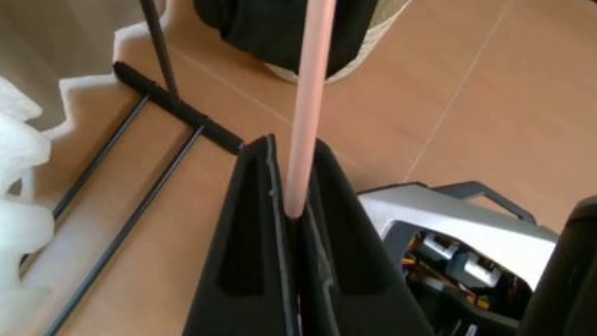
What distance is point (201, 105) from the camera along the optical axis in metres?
1.20

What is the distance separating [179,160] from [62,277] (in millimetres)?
390

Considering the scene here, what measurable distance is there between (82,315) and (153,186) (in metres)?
0.34

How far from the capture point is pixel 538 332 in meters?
0.39

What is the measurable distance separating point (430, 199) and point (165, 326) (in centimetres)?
66.9

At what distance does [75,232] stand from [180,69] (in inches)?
19.44

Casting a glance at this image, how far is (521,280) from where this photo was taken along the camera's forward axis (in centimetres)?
94.8

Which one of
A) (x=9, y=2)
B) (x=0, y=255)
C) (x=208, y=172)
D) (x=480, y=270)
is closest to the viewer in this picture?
(x=0, y=255)

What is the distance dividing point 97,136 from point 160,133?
0.16 metres

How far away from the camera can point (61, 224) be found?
1.08m

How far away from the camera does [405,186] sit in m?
0.80

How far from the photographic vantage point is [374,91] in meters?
1.28

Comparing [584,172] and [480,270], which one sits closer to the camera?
[480,270]

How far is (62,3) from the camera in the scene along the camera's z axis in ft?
2.81

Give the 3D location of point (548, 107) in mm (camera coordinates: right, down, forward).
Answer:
(672, -162, 1331)

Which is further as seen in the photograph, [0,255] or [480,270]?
[480,270]

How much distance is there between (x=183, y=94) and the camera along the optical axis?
1.21 meters

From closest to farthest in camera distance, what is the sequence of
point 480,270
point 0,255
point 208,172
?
point 0,255, point 480,270, point 208,172

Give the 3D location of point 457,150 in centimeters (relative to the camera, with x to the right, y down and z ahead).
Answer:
(41.4, -4.3, 126.8)

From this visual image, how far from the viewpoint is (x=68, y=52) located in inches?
40.14

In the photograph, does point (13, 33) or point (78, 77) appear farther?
point (78, 77)

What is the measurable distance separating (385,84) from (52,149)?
2.880 ft

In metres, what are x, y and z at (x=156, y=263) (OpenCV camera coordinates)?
(-0.334, 0.228, 1.084)
